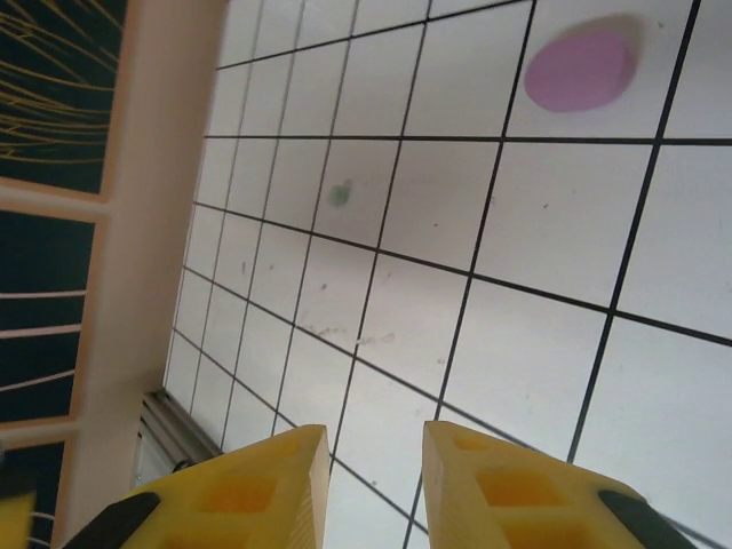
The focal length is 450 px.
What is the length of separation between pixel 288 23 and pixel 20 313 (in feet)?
1.781

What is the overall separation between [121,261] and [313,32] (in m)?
0.460

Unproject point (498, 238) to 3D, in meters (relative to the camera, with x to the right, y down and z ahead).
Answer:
(0.094, -0.029, 0.321)

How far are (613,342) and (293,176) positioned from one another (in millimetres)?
365

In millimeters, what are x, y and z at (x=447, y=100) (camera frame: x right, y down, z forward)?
(66, -144, 361)

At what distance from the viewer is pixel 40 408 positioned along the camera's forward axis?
2.215 ft

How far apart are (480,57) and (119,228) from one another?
0.596 m

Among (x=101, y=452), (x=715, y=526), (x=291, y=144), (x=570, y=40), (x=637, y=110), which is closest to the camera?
(x=715, y=526)

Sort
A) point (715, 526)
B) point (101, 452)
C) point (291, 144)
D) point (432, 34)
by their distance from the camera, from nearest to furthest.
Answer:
point (715, 526), point (432, 34), point (291, 144), point (101, 452)

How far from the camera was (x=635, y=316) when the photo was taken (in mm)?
256

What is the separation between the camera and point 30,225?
623 mm

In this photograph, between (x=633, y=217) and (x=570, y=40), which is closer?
(x=633, y=217)

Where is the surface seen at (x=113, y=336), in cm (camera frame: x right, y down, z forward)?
(-40.5, 9.2, 72.1)

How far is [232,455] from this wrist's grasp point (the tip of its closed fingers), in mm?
31

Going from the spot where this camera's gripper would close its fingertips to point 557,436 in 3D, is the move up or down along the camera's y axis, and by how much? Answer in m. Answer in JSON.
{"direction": "down", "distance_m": 0.064}

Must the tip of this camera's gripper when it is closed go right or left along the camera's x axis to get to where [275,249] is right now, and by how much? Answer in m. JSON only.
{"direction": "left", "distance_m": 0.106}

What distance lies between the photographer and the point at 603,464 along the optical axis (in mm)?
262

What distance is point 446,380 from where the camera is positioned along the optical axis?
0.343 meters

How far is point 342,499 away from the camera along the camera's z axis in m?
0.414

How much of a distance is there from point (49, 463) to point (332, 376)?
56.6cm

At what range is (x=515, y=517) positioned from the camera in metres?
0.058

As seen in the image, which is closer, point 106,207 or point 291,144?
point 291,144

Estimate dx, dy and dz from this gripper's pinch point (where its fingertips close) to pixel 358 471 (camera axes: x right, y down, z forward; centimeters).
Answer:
(-0.8, 13.8, 30.9)

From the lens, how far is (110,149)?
2.193ft

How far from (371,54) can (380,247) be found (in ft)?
0.617

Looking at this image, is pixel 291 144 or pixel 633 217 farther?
pixel 291 144

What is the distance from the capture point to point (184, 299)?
2.262 ft
